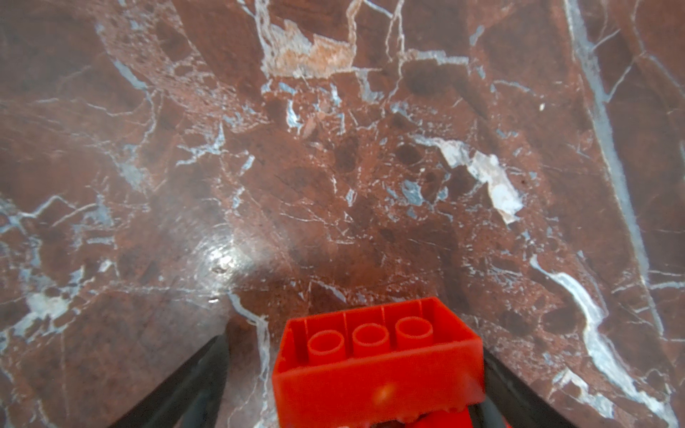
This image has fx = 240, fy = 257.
how far is the red lego near column 381, row 363 away from the gripper tips
Answer in a sentence. The gap from the gripper tips to the red lego near column 381, row 363 is around 33 millimeters.
